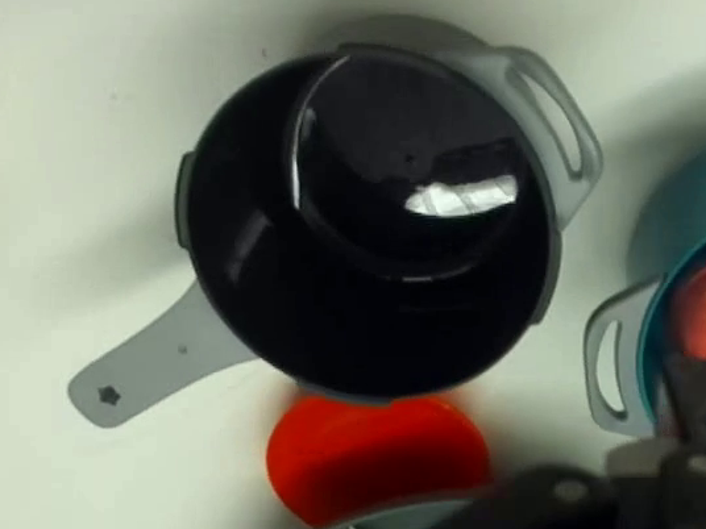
### Can you tell how far the spot at <669, 513> is from the camera (m)?
About 0.11 m.

### Tell which is farther away: the spot at <23, 37> or the spot at <543, 137>.
The spot at <23, 37>, I'd say.

### the spot at <343, 300> vs the spot at <385, 479>, which is further away
I think the spot at <385, 479>.

### Taking 0.14 m as the threshold, is the spot at <702, 99> beyond it from the camera?
Yes

### Estimate the camera's range to the spot at <340, 355>. I need it in m.
That's 0.33 m.

### how far is the spot at <340, 355> from the spot at <343, 300> in real life
I need it in m.
Straight line: 0.03 m.

